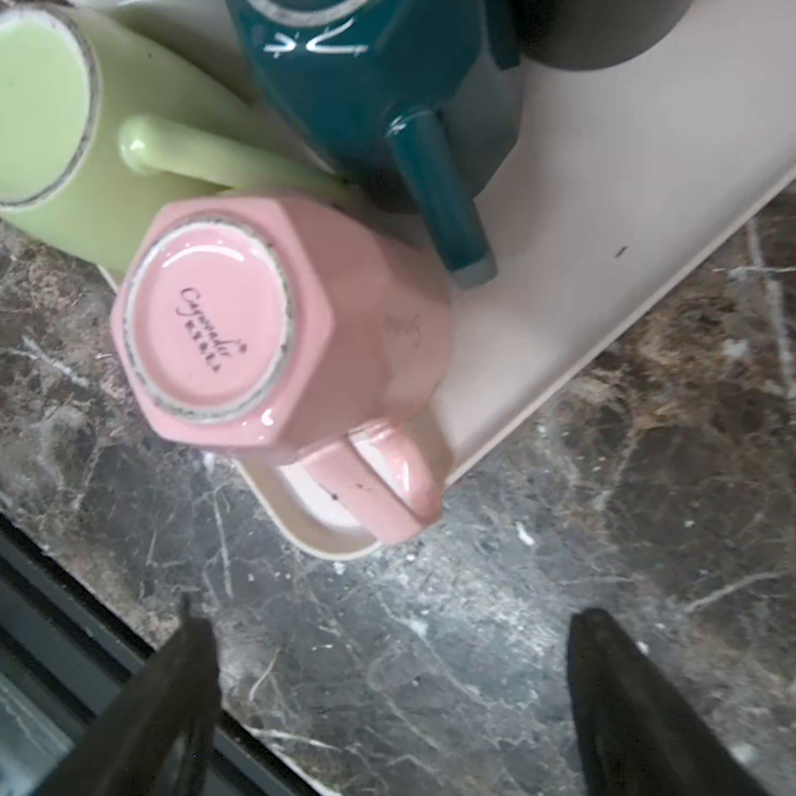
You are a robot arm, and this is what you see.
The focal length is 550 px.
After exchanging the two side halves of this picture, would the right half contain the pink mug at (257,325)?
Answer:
yes
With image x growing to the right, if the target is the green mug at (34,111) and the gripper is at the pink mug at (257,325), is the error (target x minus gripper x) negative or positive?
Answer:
negative
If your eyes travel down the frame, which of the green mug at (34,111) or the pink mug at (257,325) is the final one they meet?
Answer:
the pink mug
